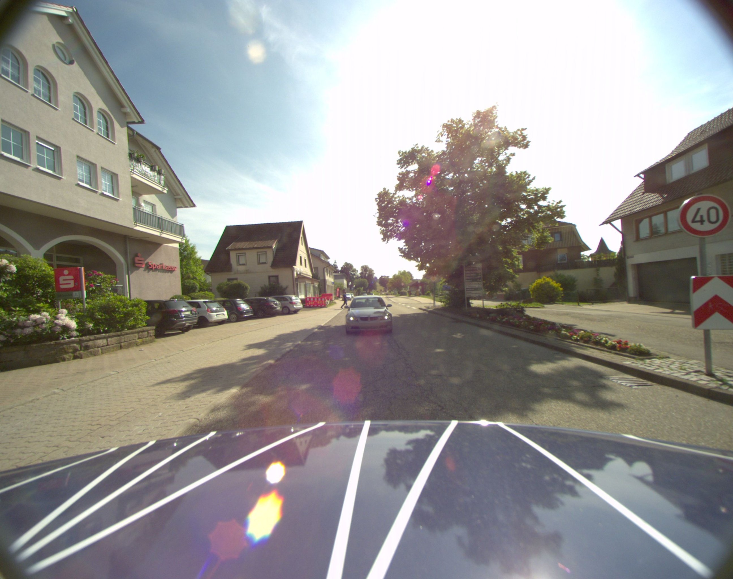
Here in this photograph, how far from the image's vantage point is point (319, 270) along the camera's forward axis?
4450 centimetres

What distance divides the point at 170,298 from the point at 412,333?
15900 millimetres

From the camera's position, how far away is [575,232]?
3771cm

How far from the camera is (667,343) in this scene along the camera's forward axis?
6701mm

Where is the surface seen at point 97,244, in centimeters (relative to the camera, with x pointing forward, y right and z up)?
(1325, -1390, 245)

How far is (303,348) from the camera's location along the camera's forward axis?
807 centimetres

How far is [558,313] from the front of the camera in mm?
15506

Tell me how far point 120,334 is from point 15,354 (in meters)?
2.28

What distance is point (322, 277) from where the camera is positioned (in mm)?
44322

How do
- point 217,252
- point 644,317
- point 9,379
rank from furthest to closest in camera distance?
1. point 217,252
2. point 644,317
3. point 9,379

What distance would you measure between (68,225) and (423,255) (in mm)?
18915

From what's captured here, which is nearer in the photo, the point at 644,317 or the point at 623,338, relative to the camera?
the point at 623,338

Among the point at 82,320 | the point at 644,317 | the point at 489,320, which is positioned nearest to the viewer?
the point at 82,320

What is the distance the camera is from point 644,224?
1622 centimetres

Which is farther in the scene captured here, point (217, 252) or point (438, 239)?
point (217, 252)

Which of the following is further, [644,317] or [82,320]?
[644,317]

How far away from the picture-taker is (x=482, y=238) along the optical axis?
16.1 m

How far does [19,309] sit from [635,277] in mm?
28364

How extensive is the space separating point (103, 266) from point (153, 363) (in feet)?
41.2

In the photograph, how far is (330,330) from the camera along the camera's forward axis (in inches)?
464

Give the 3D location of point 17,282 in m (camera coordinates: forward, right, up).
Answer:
(7.24, -9.86, 0.28)

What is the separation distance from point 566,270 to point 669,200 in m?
23.2

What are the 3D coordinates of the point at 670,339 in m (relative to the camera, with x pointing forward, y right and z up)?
(7.16, 8.41, -1.31)
